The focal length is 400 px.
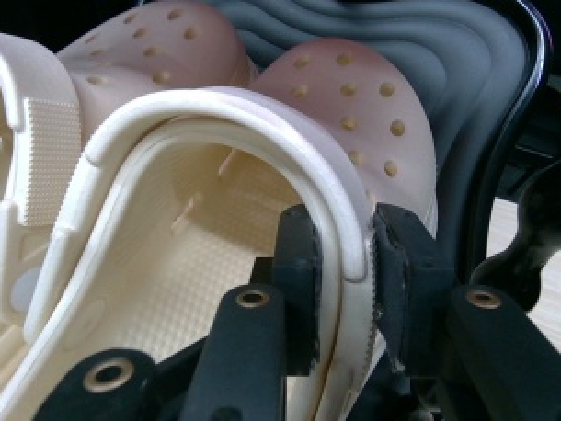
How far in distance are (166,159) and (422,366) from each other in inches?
3.30

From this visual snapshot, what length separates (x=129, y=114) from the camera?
0.097 m

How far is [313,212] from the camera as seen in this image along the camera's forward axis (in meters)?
0.090

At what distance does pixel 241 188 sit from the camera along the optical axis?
0.174 m

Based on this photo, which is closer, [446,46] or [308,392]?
[308,392]

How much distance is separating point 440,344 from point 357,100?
0.391 ft

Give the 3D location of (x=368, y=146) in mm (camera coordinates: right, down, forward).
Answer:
(34, -25, 152)

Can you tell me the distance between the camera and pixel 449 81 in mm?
239

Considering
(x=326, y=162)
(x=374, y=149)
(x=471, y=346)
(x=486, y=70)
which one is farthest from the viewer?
(x=486, y=70)

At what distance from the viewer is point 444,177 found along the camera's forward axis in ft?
0.714

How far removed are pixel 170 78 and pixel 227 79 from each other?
0.106ft

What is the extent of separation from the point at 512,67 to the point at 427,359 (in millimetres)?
221

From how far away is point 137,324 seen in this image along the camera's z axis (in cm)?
14.1

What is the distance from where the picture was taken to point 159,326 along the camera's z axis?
143 millimetres

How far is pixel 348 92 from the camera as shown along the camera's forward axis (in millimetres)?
178

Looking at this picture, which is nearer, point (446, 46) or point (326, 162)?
point (326, 162)

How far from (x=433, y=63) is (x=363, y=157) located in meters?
0.140

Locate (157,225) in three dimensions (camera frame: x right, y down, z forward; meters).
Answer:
(-0.044, 0.005, 0.147)

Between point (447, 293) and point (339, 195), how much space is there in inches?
1.14

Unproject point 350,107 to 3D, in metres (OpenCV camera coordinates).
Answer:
(0.030, -0.044, 0.168)

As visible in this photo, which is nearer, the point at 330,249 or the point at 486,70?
the point at 330,249

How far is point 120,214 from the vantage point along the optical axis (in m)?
0.112

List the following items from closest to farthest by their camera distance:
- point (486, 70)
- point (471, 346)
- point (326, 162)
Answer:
point (471, 346), point (326, 162), point (486, 70)
